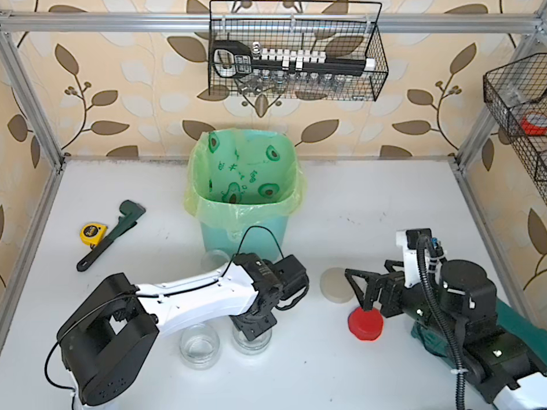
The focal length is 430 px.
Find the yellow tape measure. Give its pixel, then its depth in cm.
(91, 233), 103.7 cm
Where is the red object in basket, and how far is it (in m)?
(531, 129), 0.822 m
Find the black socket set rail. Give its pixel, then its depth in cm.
(237, 58), 84.1 cm
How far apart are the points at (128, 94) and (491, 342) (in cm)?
92.9
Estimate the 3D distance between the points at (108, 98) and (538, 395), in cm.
104.4
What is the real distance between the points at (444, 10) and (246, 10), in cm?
42.8
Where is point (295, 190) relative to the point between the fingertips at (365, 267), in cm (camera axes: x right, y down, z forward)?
-12.1, -14.0, 4.7
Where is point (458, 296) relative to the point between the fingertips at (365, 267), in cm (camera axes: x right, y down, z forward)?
6.1, 0.8, -20.2
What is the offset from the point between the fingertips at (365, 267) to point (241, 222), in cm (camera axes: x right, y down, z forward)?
-22.3, -7.9, 3.4
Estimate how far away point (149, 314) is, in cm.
48.4
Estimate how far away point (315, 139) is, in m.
1.21
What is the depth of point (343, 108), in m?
1.13
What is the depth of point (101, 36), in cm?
97.4
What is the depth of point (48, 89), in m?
1.09
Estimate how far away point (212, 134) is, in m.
0.93
